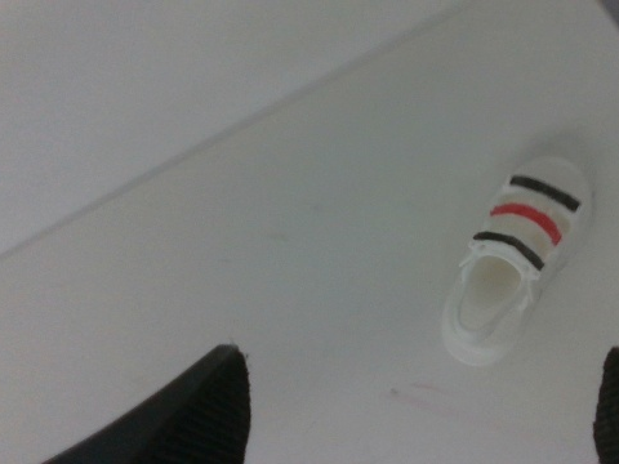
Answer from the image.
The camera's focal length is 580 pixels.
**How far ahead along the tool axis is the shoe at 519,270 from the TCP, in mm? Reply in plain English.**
The fingertips would come level with the shoe at 519,270 after a forward move of 185mm.

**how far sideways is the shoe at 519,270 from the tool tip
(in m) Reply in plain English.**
Measured left/right from the fingertips, the shoe at 519,270 sits 0.062m to the right.

